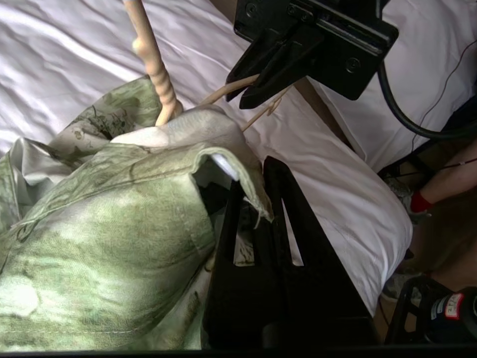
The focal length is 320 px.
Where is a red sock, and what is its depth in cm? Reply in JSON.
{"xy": [420, 205], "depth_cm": 125.7}
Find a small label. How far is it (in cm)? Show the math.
Location: (455, 299)
Opposite edges: (451, 318), (456, 293)
Apparent size = sqrt((456 - 451)^2 + (318 - 293)^2) = 25 px
Real size: about 3.5 cm
Distance from the camera = focal length * real size / apparent size = 320 * 3.5 / 25 = 44.8 cm
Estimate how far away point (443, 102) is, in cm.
101.6
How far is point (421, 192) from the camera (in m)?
1.25
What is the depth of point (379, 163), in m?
1.16
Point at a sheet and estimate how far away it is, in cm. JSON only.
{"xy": [20, 58], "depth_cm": 42.5}
